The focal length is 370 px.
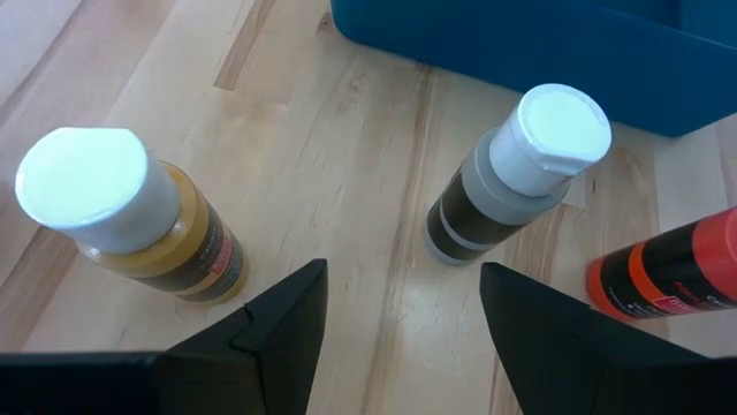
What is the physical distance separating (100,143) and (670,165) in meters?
0.281

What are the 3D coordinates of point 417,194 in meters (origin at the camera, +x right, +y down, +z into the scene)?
(0.024, -0.009, 0.199)

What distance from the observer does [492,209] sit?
125 millimetres

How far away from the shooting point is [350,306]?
175mm

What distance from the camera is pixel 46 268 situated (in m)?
0.169

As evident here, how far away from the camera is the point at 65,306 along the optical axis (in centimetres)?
16.2

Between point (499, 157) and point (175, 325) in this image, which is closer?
point (499, 157)

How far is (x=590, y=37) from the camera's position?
0.591 ft

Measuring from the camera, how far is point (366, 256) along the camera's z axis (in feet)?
0.605

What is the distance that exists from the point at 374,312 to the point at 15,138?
0.203 metres

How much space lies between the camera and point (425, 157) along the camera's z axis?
0.683 feet

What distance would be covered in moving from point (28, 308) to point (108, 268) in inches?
3.97

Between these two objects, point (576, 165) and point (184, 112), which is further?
point (184, 112)

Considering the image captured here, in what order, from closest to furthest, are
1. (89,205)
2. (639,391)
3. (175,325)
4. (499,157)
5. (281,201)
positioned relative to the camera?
1. (639,391)
2. (89,205)
3. (499,157)
4. (175,325)
5. (281,201)

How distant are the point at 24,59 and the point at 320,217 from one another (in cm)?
19.0

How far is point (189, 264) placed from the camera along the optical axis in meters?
0.115

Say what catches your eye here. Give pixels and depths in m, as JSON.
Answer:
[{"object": "red-orange bottle", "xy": [668, 277], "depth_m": 0.144}, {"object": "dark bottle", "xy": [513, 173], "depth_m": 0.110}, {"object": "yellow-brown bottle", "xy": [128, 219], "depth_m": 0.084}]

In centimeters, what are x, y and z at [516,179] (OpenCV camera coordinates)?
(4.3, -0.9, 11.0)
